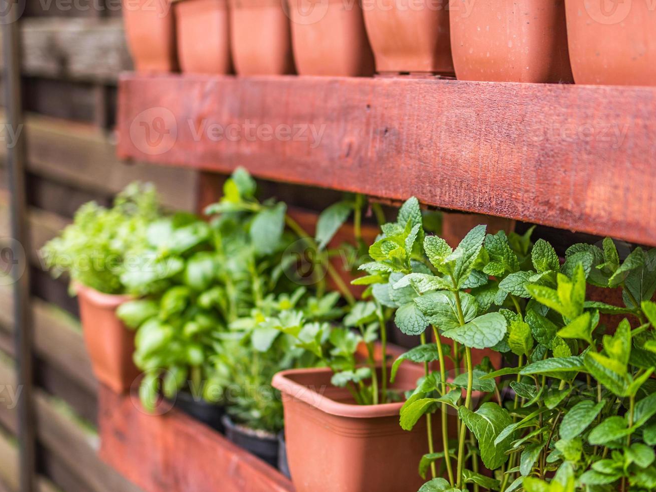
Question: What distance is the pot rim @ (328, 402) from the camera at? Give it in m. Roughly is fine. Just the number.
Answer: 1.0

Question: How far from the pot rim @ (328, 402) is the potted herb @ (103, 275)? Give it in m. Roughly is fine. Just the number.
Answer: 0.5

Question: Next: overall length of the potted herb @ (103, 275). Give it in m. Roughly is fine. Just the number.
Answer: 0.2

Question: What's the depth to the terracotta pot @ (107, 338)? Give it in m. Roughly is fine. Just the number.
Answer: 1.4

